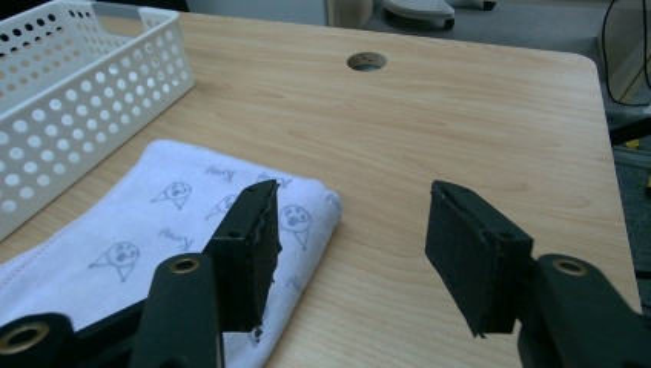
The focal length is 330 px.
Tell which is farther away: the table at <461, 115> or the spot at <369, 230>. The table at <461, 115> is more distant.
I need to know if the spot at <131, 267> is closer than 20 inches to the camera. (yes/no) yes
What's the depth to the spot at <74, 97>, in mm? 278 millimeters or so.
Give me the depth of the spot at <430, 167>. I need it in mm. 283 millimeters, roughly.
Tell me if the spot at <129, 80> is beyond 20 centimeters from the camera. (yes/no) yes
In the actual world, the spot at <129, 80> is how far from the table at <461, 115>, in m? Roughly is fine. It's about 0.32 meters.
